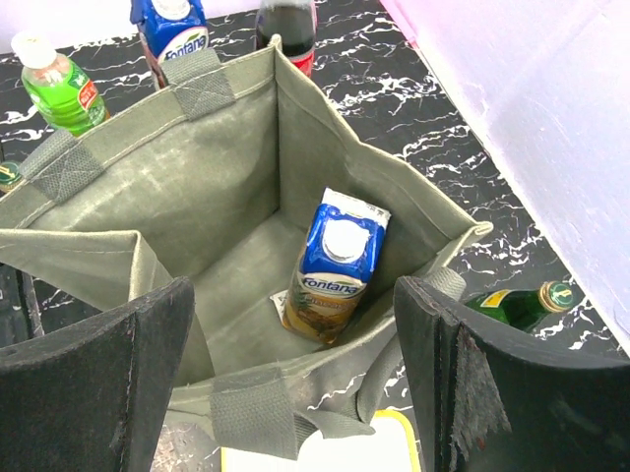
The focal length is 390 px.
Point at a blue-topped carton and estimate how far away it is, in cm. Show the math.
Position in the image: (334, 270)
Edge pixels: (299, 256), (371, 281)
Apparent size = sqrt((371 - 299)**2 + (281 - 256)**2) = 76 px
Real size ~ 6.0 cm
Depth = focal length * real size / apparent size = 390 * 6.0 / 76 = 30.8 cm
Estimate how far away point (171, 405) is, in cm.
18.8
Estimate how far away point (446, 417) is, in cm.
9.6
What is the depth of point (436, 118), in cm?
67.1
